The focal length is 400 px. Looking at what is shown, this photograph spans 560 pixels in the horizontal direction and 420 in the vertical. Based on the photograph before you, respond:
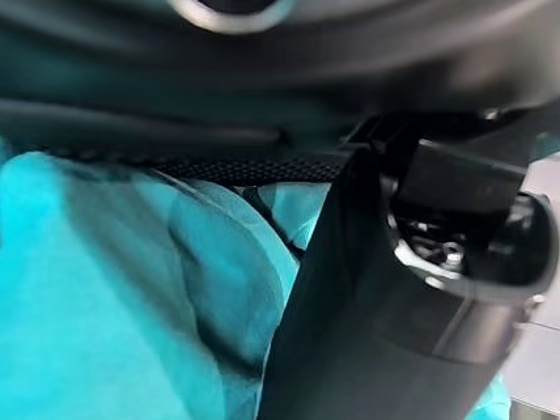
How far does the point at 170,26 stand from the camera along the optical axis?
63 mm

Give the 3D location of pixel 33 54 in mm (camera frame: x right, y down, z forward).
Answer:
(-39, -25, 65)

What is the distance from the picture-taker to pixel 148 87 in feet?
0.231

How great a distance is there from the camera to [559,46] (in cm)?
6.9

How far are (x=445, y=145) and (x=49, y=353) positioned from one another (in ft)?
0.293

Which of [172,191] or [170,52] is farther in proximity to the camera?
[172,191]

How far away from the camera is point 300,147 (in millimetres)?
86

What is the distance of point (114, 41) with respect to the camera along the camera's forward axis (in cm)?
6.3

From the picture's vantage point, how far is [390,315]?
0.070m

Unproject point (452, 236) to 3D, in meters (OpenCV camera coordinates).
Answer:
(0.033, 0.005, 0.079)

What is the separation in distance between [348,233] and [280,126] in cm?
2.5

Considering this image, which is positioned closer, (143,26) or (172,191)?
(143,26)

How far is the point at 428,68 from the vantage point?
2.64 inches

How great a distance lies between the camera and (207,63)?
0.066 m

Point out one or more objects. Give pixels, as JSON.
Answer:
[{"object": "teal cloth", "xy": [49, 367]}]

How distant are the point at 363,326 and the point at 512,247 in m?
0.033

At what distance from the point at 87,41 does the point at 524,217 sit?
0.280 ft
